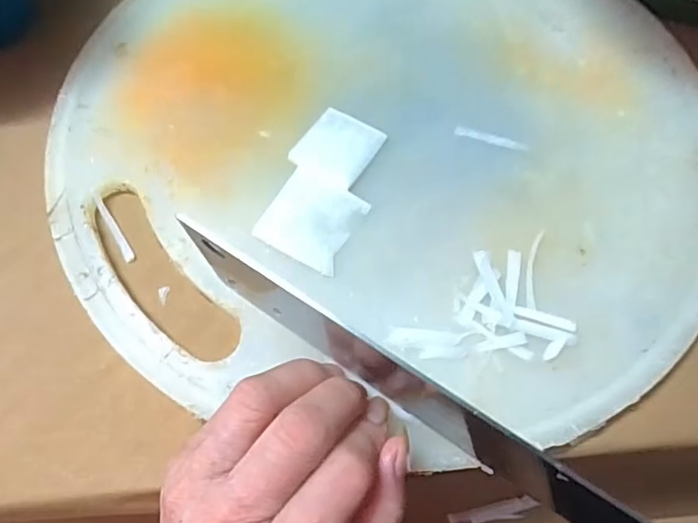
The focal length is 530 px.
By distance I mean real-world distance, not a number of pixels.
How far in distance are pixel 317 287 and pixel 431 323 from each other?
0.05 meters

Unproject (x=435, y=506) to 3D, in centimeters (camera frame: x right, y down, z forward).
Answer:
(5.1, 14.7, 32.0)

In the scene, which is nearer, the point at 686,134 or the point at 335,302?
the point at 335,302

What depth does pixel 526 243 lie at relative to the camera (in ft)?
0.83

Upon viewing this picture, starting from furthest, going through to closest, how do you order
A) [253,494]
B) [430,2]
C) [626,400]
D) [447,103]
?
[430,2]
[447,103]
[626,400]
[253,494]

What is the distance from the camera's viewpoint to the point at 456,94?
0.29 metres

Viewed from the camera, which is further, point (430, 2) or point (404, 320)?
point (430, 2)

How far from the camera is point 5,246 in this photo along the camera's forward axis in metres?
0.25

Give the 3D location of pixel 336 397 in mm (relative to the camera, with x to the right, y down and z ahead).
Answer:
(-5, 48, 185)

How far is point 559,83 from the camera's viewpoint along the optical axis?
0.983 feet

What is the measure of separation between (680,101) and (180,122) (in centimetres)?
27.0

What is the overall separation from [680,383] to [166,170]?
10.14 inches

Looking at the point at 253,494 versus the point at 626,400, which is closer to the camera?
the point at 253,494

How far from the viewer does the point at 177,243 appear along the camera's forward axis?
24.6 cm

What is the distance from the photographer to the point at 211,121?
28.0 centimetres

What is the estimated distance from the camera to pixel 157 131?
10.80 inches

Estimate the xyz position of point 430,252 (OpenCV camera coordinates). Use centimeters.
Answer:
(3.8, -0.4, 25.3)

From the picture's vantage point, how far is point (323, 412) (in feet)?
0.58

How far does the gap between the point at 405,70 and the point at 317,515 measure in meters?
0.23

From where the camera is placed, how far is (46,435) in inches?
8.45

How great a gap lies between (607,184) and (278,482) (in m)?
0.21

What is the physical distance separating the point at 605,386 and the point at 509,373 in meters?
0.04

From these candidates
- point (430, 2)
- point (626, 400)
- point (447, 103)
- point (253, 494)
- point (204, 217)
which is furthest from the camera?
point (430, 2)
